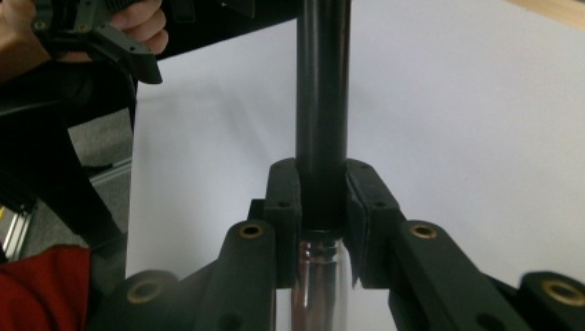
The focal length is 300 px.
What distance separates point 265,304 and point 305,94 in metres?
0.053

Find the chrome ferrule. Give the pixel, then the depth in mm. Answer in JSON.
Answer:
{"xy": [315, 283], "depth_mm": 84}

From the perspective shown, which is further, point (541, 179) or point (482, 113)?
point (482, 113)

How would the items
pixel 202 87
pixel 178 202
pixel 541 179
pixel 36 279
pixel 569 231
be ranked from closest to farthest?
pixel 569 231 < pixel 541 179 < pixel 178 202 < pixel 36 279 < pixel 202 87

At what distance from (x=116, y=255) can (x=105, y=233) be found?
0.184 meters

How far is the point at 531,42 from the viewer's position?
1.065 feet

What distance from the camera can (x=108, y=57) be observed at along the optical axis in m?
0.180

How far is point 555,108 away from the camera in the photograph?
0.851ft

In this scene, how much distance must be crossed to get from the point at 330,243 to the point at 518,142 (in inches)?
9.42

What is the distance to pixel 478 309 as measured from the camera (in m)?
0.046

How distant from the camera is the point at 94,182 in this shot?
1.251 meters

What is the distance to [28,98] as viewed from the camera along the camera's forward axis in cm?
31.0

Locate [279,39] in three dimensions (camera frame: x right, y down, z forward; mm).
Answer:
(-19, -183, 437)

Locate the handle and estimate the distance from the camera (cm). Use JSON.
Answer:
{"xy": [322, 88], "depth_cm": 7.9}

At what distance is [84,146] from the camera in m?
1.436

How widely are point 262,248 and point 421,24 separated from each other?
42.8 cm

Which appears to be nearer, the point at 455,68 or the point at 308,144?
the point at 308,144

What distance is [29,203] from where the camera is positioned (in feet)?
3.978

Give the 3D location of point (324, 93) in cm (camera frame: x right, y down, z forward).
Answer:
(0.9, -1.9, 7.9)
